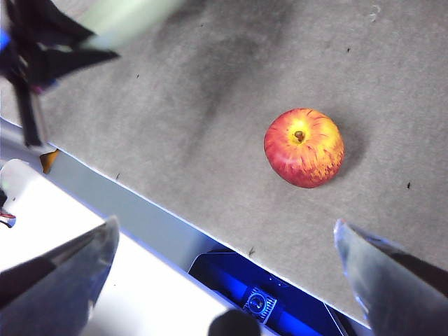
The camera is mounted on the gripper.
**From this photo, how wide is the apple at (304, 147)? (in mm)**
I'd estimate 66 mm.

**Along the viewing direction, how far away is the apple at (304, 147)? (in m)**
I'd estimate 0.27 m.

